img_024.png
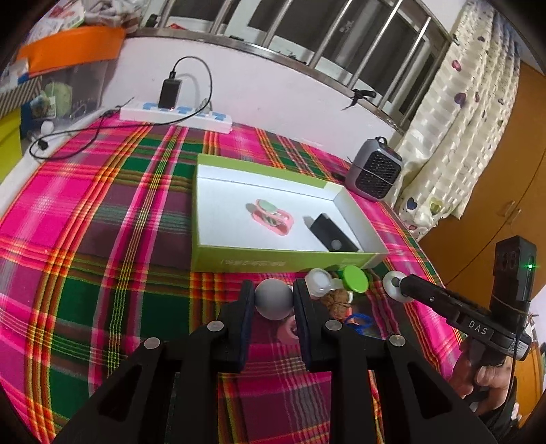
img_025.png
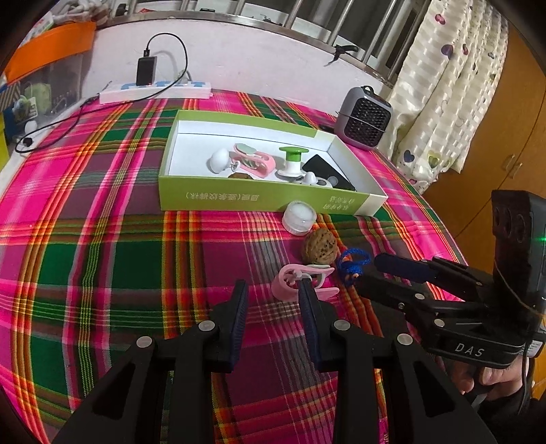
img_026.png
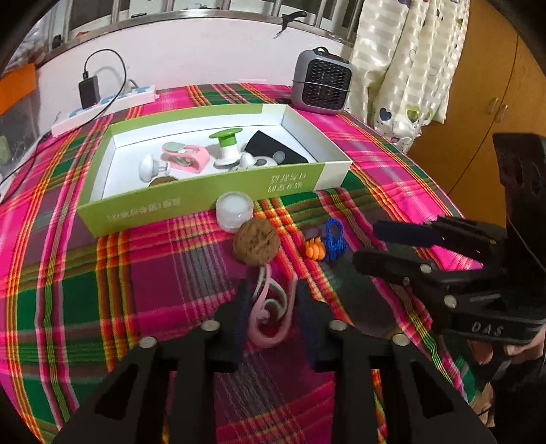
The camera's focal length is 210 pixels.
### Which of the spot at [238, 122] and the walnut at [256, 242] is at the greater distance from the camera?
The spot at [238, 122].

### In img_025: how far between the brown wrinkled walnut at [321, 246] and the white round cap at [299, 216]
3.5 cm.

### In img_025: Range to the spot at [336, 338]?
7.1 cm.

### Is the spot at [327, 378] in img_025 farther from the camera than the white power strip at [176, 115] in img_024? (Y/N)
N.

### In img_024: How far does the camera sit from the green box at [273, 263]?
18.7 cm.

